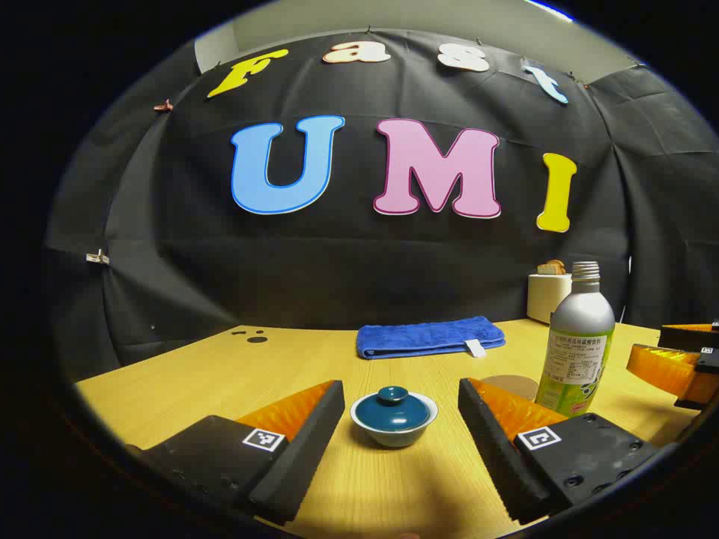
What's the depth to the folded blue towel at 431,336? 0.517m.
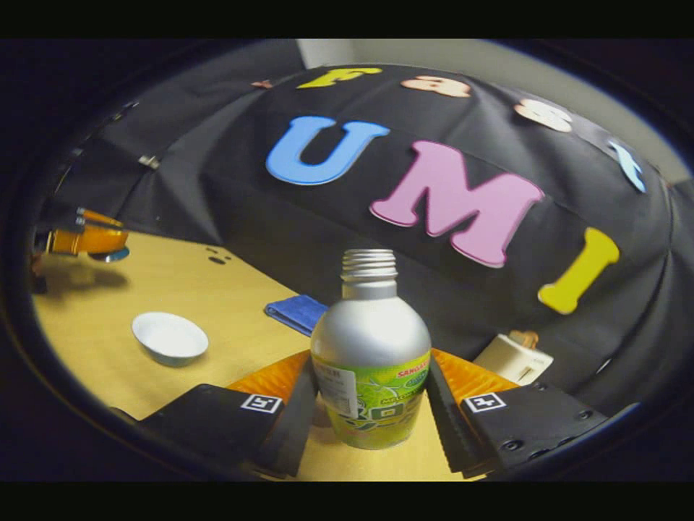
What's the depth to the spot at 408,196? 0.526m.
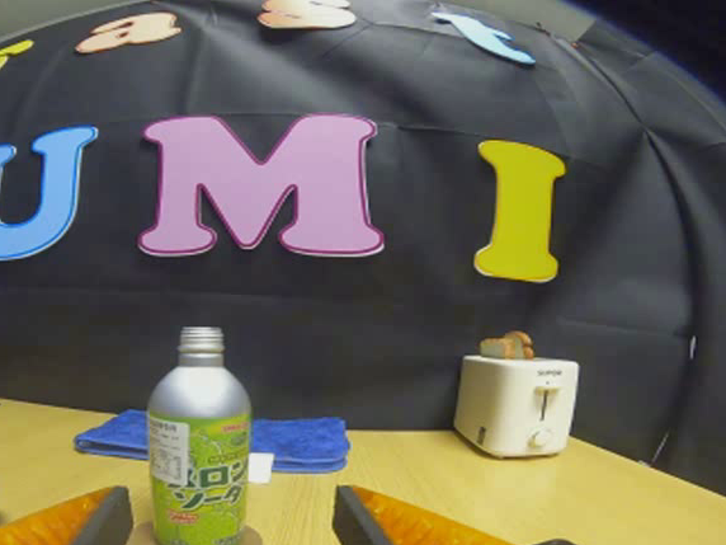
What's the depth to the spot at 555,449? 0.453m.
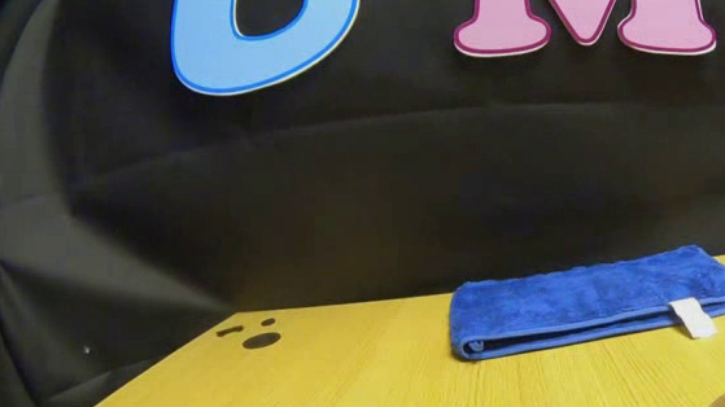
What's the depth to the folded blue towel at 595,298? 0.397m.
